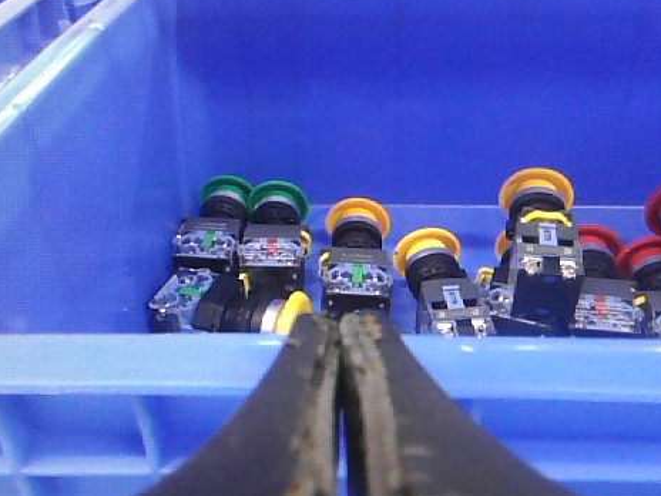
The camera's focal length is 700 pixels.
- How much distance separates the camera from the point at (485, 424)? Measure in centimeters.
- 14.7 centimeters.
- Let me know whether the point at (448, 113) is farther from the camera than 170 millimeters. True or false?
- true
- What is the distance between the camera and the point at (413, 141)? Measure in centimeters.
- 44.5 centimeters, roughly.
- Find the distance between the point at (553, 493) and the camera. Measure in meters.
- Around 0.073 meters.
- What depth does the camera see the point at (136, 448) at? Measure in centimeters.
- That's 15.3 centimeters.
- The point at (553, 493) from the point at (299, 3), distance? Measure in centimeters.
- Estimated: 36.2 centimeters.
